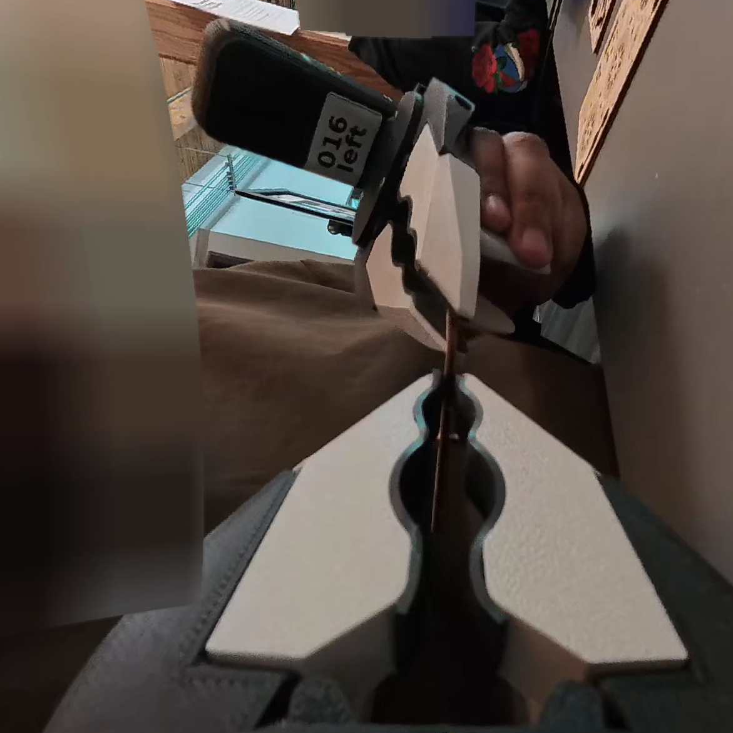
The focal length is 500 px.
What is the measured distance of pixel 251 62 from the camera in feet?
0.767

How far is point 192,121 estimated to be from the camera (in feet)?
15.304

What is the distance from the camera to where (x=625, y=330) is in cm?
20.2

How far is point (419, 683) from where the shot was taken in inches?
7.39

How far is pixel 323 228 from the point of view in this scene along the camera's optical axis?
4875 mm

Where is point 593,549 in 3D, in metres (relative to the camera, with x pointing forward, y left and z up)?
(0.071, -0.035, -0.029)

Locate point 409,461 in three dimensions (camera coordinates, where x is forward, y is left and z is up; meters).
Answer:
(0.097, -0.009, -0.019)

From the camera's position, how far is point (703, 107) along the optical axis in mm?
174

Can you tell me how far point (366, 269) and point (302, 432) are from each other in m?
0.101

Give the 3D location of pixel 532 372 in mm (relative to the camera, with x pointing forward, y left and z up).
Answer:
(252, -87, -4)

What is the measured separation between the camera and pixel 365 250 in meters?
0.253

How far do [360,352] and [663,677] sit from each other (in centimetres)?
27.1

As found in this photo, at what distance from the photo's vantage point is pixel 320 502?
0.290ft

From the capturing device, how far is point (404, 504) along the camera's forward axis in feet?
0.288
